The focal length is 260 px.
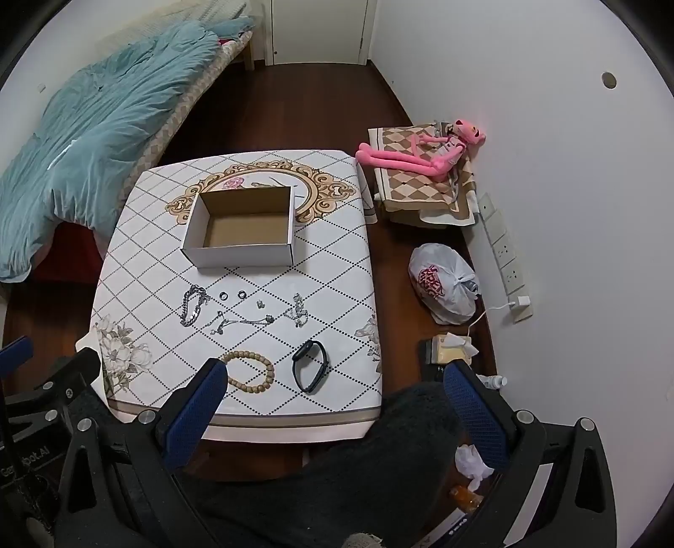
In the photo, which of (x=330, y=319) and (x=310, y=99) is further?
(x=310, y=99)

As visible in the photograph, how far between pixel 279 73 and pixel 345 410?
240.9 cm

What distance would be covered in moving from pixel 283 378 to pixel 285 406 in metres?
0.043

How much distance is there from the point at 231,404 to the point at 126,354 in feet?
0.748

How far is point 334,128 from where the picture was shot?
129.6 centimetres

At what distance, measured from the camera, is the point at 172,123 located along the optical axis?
640 millimetres

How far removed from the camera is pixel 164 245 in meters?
0.433

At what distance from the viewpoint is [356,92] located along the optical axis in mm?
1512

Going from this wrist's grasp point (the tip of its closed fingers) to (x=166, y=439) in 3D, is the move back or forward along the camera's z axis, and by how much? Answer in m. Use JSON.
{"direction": "back", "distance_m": 0.073}

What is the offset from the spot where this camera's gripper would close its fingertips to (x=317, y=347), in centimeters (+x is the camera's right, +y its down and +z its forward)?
(-2.8, 5.6, 25.9)

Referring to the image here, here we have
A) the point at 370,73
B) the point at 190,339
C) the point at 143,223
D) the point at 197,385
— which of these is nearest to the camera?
the point at 197,385

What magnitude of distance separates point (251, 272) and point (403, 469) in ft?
1.270

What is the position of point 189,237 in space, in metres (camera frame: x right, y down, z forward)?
(-0.243, -0.083, 0.381)

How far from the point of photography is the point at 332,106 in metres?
1.405

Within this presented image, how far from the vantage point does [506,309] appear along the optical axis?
709mm

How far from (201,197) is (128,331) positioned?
0.936 ft

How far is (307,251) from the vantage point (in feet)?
1.474

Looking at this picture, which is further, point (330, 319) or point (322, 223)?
point (322, 223)

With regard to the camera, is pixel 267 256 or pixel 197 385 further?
pixel 267 256

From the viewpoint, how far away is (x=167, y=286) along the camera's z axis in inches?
15.85

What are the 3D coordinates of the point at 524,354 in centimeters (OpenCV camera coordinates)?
(57.1, 20.4, 61.4)

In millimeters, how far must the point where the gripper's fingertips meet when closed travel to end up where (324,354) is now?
256

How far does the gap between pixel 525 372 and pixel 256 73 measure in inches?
105.31

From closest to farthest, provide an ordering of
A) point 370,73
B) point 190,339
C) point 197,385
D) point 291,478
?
point 197,385
point 291,478
point 190,339
point 370,73

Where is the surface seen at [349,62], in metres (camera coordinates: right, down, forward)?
(0.135, -2.127, 1.785)

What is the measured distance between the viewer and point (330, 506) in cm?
24.5

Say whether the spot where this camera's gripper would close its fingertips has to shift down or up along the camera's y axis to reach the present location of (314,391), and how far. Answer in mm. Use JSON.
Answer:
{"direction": "down", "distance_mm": 119}
